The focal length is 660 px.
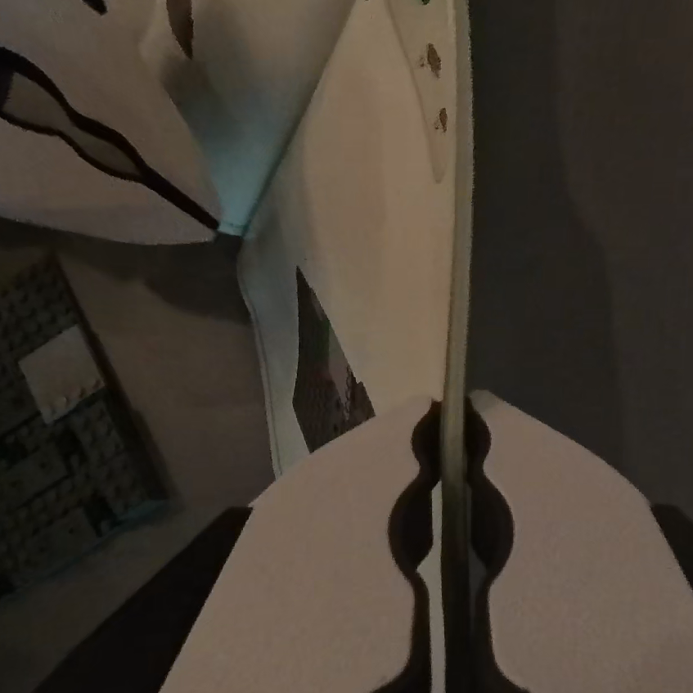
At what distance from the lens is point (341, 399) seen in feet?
0.70

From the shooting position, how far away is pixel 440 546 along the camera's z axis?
14.1cm

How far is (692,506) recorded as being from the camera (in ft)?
0.70

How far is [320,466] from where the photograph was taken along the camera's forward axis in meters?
0.10

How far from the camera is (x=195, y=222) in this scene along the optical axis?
210mm
